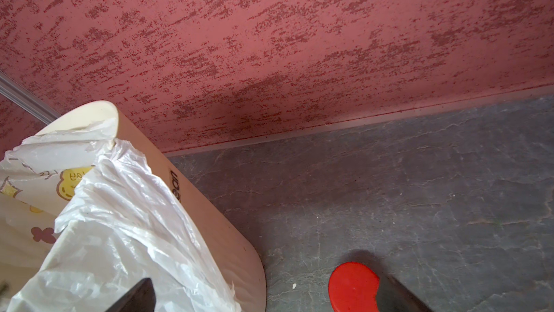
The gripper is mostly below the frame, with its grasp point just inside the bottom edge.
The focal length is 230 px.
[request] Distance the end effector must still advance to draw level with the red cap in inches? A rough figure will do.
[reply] Around 5 inches forward.
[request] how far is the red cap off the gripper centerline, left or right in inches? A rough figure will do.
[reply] Looks like 4 inches to the right.
